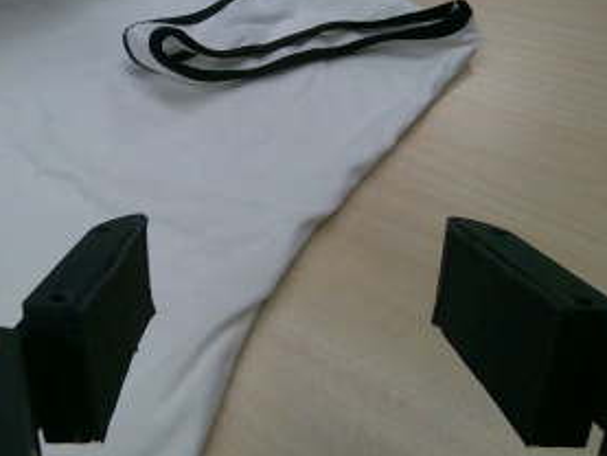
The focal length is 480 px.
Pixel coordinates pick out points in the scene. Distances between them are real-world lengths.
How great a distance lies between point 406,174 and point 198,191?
3.63 inches

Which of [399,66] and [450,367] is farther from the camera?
[399,66]

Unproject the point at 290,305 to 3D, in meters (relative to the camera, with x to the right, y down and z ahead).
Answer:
(-0.005, 0.029, 0.177)

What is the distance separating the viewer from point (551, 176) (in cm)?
21.4

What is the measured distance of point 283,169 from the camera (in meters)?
0.215

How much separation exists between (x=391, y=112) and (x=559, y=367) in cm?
18.1

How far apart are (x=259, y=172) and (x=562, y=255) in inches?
4.87

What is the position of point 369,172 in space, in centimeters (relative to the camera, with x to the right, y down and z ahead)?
(2.9, -2.5, 21.7)

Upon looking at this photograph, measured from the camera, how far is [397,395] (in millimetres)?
158

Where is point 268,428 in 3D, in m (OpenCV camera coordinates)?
(-0.011, 0.063, 0.151)

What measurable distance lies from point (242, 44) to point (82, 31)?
0.113 m

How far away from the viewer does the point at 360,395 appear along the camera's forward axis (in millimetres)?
158

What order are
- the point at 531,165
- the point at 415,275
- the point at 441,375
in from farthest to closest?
1. the point at 531,165
2. the point at 415,275
3. the point at 441,375

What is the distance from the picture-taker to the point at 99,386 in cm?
7.0

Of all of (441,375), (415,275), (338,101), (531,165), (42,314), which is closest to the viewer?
(42,314)

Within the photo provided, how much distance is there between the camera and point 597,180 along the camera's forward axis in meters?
0.213

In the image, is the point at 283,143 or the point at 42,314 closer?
the point at 42,314

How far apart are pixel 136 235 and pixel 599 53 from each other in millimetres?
276

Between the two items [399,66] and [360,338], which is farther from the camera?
[399,66]

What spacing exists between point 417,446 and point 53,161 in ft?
0.650

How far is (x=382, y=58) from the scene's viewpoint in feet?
0.877

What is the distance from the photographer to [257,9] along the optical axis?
297 millimetres

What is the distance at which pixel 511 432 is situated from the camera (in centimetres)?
15.2
